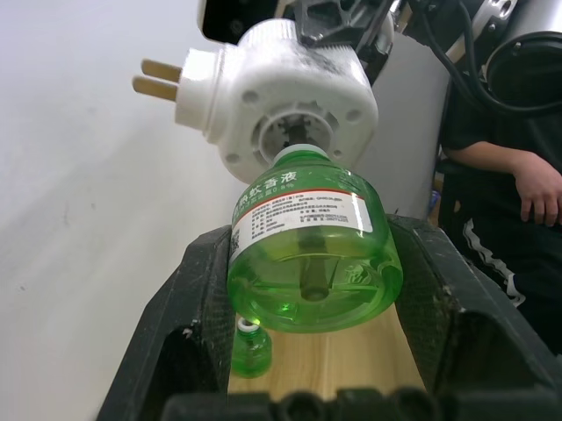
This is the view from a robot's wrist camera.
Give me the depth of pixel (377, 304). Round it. The depth is 8 centimetres.
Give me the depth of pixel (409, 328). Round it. The depth is 8 centimetres.
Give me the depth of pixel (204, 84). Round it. The depth is 11 centimetres.
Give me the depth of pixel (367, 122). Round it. The depth is 12 centimetres.
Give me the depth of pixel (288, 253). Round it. The depth is 7 centimetres.
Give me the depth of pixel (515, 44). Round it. The depth is 22 centimetres.
